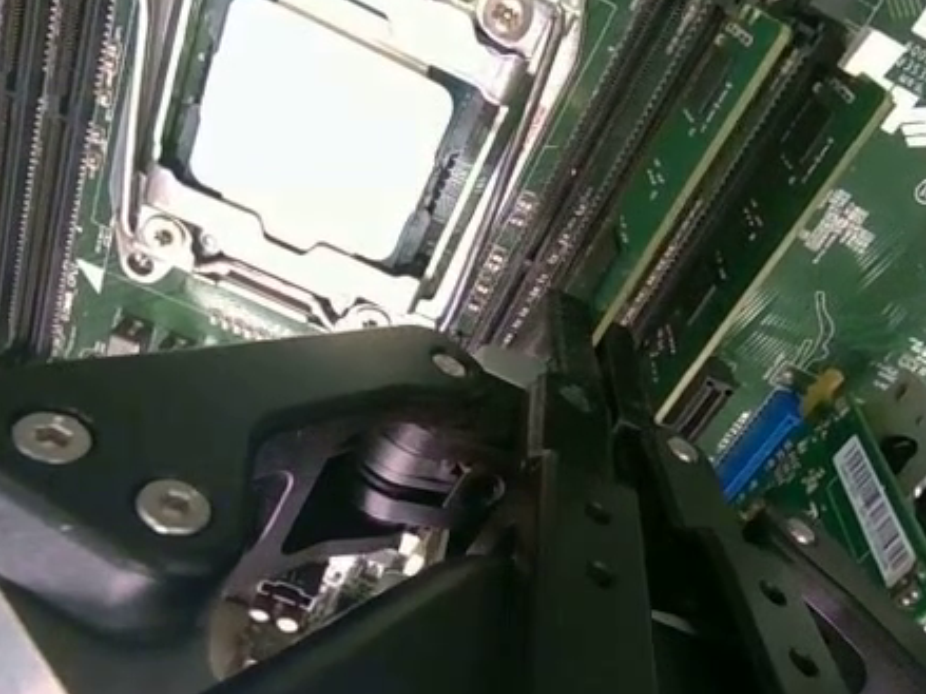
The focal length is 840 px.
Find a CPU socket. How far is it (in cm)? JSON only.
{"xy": [336, 119], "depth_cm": 15.5}
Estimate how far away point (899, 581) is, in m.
0.134
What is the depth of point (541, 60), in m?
0.150
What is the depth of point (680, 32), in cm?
14.8
